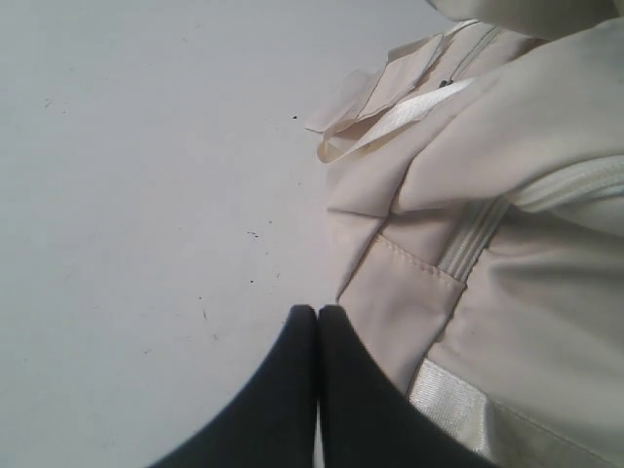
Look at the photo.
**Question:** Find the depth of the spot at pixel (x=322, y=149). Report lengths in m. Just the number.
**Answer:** 0.34

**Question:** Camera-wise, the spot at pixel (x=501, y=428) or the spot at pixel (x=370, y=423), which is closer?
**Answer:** spot at pixel (x=370, y=423)

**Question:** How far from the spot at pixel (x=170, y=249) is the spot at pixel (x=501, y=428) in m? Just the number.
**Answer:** 0.22

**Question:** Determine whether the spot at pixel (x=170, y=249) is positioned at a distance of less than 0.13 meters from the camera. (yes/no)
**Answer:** no

